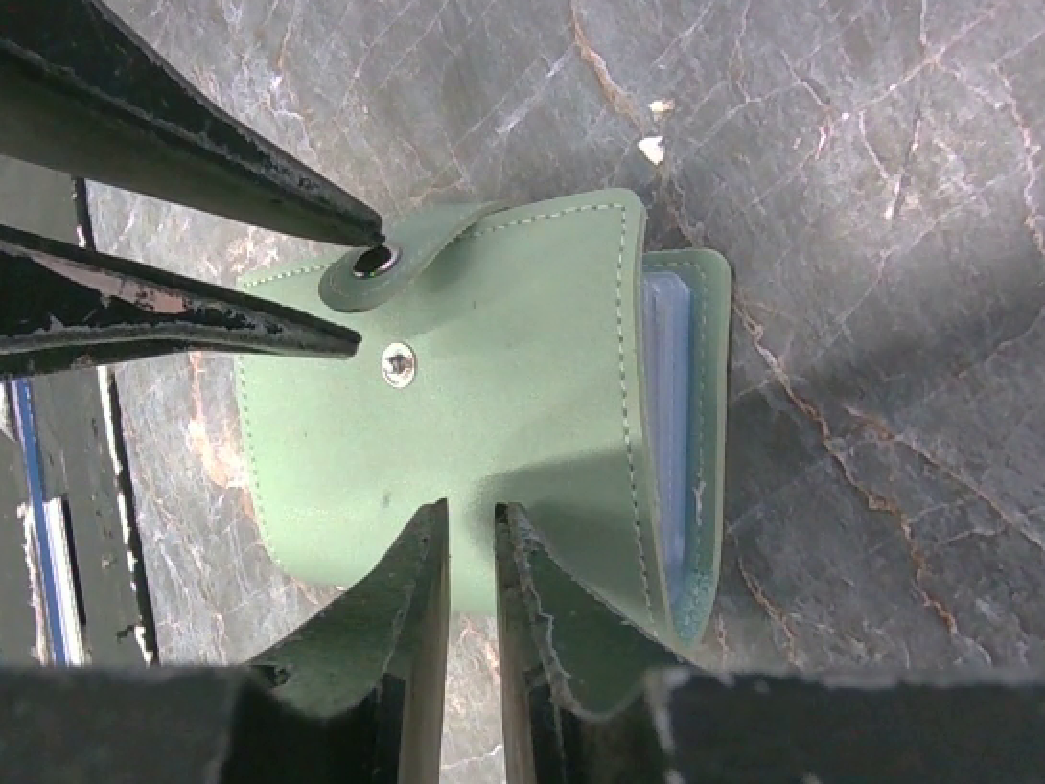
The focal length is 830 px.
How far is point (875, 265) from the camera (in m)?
0.13
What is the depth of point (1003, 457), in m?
0.12
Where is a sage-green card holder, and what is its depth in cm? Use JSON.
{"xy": [480, 413], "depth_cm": 15.3}
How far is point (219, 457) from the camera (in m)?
0.25
